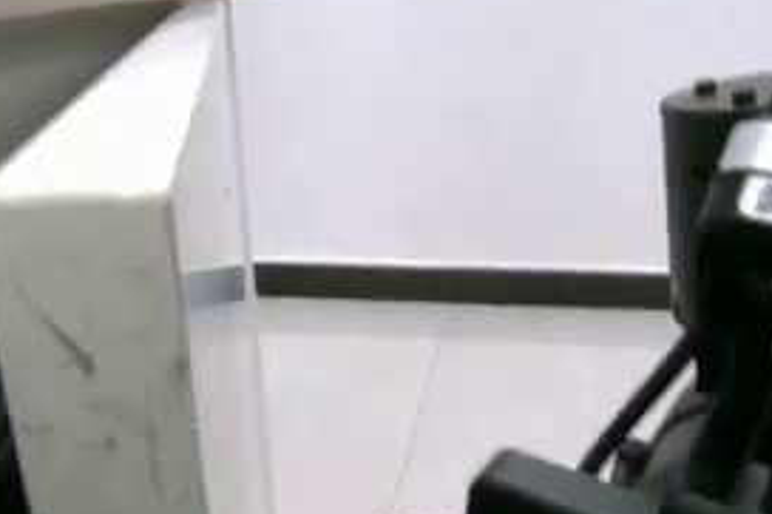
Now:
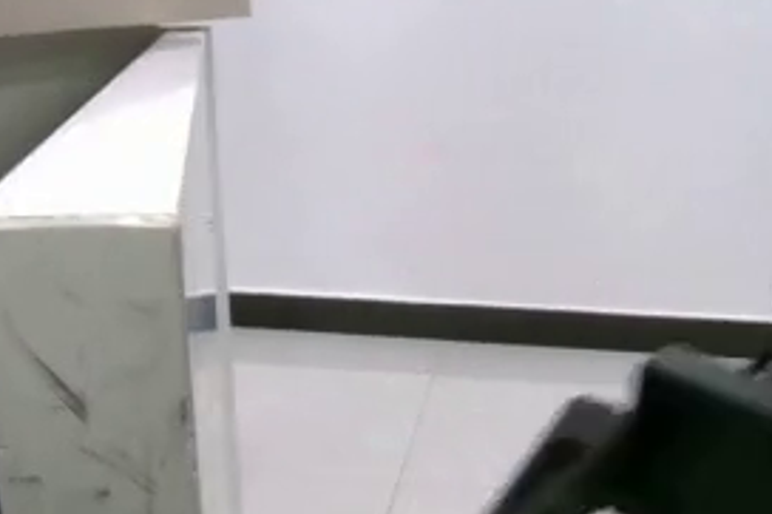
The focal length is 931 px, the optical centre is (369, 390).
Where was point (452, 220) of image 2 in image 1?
[462, 183]
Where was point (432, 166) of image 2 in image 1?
[441, 128]
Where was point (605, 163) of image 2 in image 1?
[615, 123]
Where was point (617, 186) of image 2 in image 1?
[626, 146]
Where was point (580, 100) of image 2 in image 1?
[589, 60]
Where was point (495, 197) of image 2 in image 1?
[504, 159]
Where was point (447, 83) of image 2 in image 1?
[455, 45]
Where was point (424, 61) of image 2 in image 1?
[432, 22]
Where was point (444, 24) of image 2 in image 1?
out of view
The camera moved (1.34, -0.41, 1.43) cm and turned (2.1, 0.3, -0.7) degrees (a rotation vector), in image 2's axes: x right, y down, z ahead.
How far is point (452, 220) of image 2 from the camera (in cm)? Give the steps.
Match in image 1: (462, 183)
Lens distortion: small
With the camera's turn undone = (462, 183) rotated by (-2.1, -0.3, 0.7) degrees = (459, 220)
Disparity in x = 459 - 452 = 7 px, too small to triangulate
Depth: about 168.1 cm
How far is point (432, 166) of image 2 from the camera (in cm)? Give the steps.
Match in image 1: (441, 128)
Lens distortion: small
With the camera's turn undone = (441, 128) rotated by (-2.1, -0.3, 0.7) degrees = (438, 165)
Disparity in x = 438 - 432 = 6 px, too small to triangulate
Depth: about 166.0 cm
